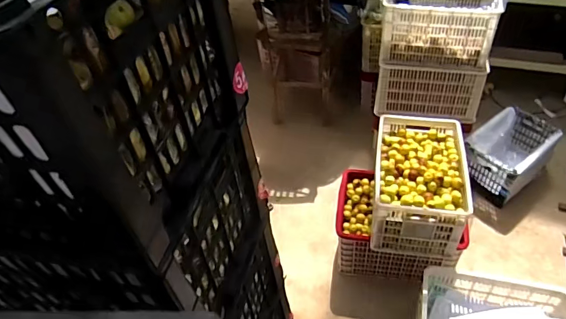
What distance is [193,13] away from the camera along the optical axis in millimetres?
425

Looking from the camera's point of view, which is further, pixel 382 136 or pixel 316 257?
pixel 316 257

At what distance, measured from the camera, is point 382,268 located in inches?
62.43

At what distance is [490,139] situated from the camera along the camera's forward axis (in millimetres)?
1771

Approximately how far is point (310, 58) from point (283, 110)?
1.199 ft

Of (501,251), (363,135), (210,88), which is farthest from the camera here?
(363,135)

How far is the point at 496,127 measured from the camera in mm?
1834

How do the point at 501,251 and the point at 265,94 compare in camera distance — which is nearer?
the point at 501,251

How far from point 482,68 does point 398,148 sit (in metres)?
0.545

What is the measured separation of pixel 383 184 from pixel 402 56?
0.653 m

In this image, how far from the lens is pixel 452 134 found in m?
1.463

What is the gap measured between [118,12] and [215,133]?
0.601 feet

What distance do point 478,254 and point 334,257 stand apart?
607 millimetres

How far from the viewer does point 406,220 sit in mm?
1258

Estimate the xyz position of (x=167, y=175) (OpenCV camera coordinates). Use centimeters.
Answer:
(-11.1, 1.6, 41.0)

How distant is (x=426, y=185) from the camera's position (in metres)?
1.293

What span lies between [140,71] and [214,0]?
0.484 feet

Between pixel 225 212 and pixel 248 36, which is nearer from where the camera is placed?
pixel 225 212

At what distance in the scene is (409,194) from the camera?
4.140 ft

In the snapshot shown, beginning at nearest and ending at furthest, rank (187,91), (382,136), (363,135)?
(187,91), (382,136), (363,135)

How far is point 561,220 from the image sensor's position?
5.587 ft

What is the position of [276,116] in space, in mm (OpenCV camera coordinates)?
(-35, -242, 2321)

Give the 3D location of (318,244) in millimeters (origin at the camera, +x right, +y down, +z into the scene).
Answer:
(157, 376, 1779)
